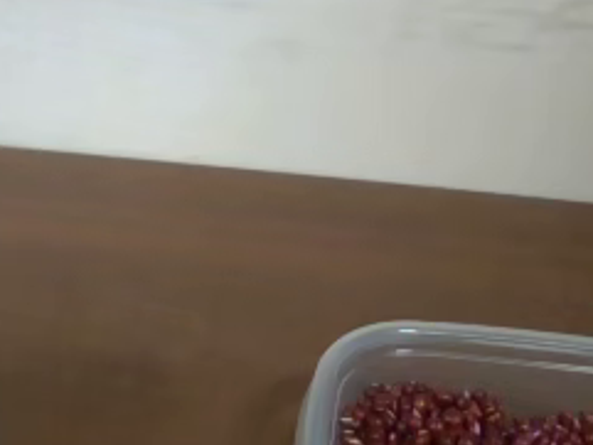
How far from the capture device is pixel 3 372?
393mm

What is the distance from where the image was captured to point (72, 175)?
0.61 metres

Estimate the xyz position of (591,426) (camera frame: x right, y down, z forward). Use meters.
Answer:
(0.114, 0.079, 0.298)

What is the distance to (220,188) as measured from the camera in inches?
23.66

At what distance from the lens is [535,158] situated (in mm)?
602

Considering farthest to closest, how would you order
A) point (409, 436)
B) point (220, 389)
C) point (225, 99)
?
1. point (225, 99)
2. point (220, 389)
3. point (409, 436)

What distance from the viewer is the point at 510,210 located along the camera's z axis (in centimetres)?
59.0

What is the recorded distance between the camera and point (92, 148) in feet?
2.12

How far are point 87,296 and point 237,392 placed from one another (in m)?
0.12

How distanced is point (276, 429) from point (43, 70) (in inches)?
15.01

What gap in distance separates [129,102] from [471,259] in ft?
0.95

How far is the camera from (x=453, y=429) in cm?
28.7

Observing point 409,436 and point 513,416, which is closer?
point 409,436

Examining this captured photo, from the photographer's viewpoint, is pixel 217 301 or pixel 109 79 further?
pixel 109 79

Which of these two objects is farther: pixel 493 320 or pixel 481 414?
pixel 493 320

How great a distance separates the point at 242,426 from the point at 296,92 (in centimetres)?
30.8

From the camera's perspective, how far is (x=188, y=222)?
548mm

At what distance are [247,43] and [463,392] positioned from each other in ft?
1.19

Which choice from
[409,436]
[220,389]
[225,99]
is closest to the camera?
[409,436]

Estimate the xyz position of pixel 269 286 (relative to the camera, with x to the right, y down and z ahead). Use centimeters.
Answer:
(-1.5, 3.9, 47.9)

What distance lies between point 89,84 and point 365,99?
0.688 ft

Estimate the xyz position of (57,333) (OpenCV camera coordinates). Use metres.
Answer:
(-0.124, 0.059, 0.425)

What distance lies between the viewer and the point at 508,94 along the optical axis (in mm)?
583
